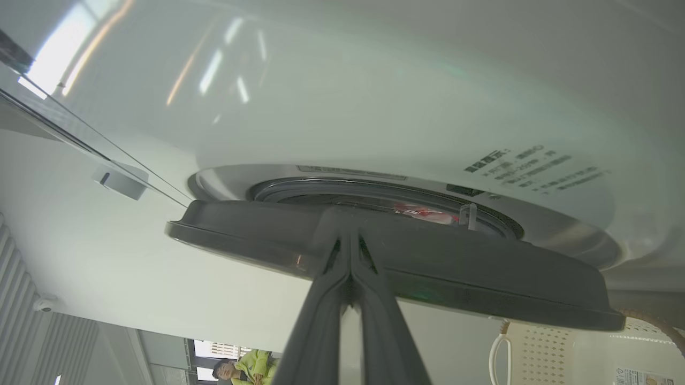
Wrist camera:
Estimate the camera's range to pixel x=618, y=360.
406 mm

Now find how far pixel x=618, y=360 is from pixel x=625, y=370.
18 mm

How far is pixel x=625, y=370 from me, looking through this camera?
391 mm

